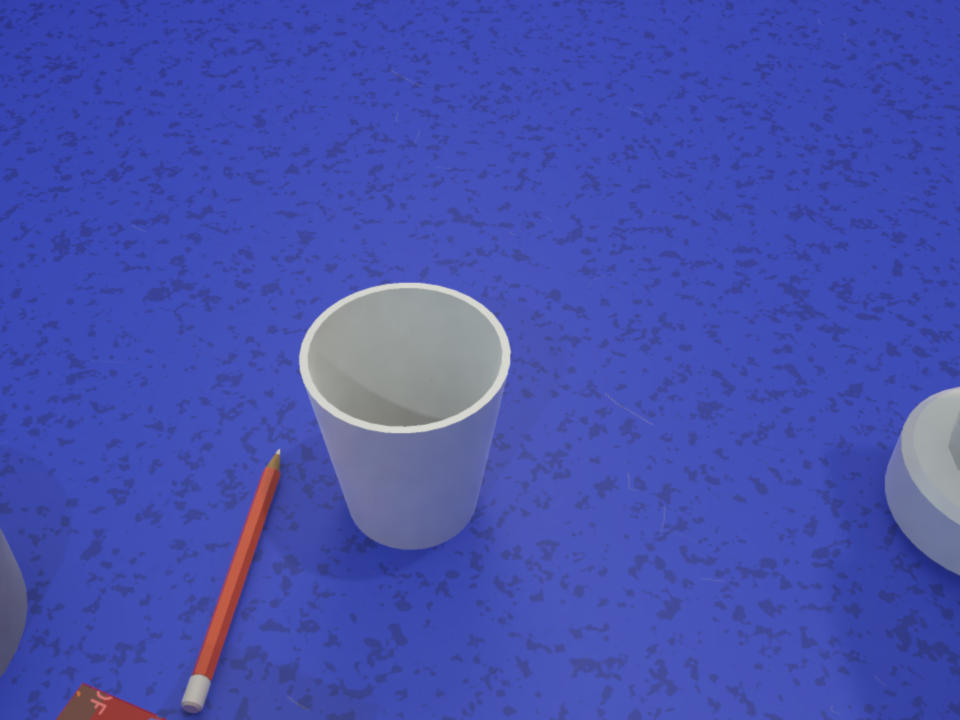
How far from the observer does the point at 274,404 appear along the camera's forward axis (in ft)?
1.783

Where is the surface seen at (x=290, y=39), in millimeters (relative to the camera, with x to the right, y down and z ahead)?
(-123, -207, 765)

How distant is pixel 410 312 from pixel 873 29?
18.22 inches

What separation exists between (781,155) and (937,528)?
28.0 centimetres

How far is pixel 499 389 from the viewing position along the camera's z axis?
1.419 ft

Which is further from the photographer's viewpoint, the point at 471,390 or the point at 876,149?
the point at 876,149

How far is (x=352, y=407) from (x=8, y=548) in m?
0.144

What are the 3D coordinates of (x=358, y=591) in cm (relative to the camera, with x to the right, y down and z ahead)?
(-4.9, 9.3, 47.4)

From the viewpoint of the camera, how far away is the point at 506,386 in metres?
0.553

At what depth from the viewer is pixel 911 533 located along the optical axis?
1.595 ft

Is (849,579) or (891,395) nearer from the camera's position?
(849,579)

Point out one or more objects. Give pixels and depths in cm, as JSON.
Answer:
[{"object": "pencil", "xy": [231, 590], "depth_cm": 46.5}]

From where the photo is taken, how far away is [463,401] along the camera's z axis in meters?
0.494

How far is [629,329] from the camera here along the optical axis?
0.580 metres

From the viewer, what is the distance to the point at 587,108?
713mm

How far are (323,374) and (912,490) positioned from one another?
24.1cm

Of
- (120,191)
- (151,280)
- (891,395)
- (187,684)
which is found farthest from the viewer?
(120,191)

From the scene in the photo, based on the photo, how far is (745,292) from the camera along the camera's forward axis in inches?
23.60
